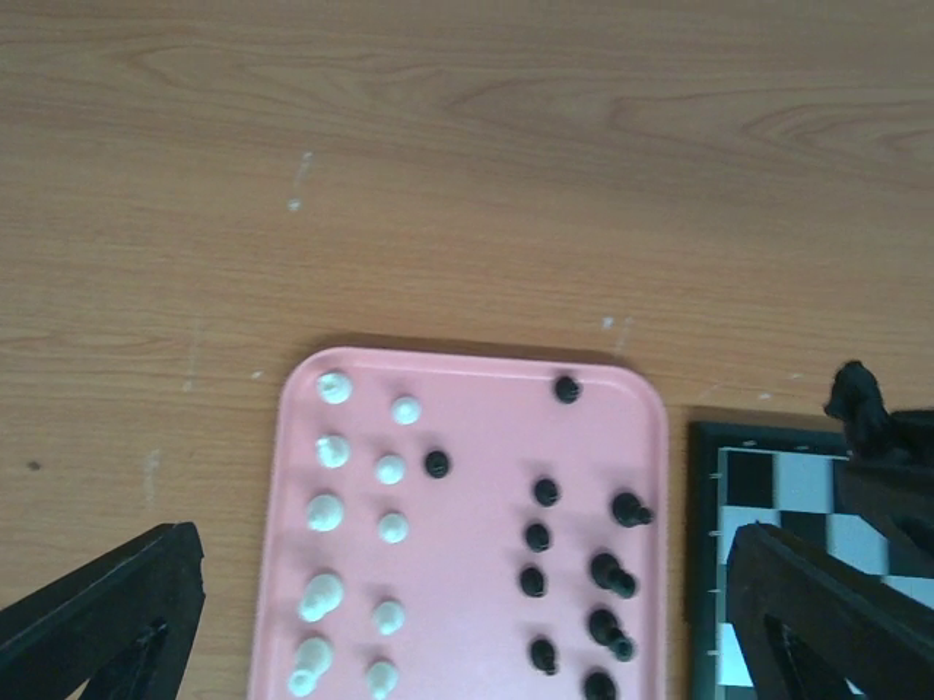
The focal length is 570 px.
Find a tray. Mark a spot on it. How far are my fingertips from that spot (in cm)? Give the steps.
Where the fingertips would meet: pixel (465, 558), depth: about 9.5 cm
Tray: pixel (467, 423), depth: about 33.3 cm
Ahead = object depth - fingertip depth = 33.3 - 9.5 = 23.8 cm
Right of the fingertips: about 0.3 cm
Down from the fingertips: about 0.7 cm
Distance = sqrt(ahead^2 + right^2 + down^2) = sqrt(23.8^2 + 0.3^2 + 0.7^2) = 23.8 cm
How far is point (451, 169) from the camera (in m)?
0.360
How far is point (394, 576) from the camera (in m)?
0.317
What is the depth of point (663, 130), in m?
0.372
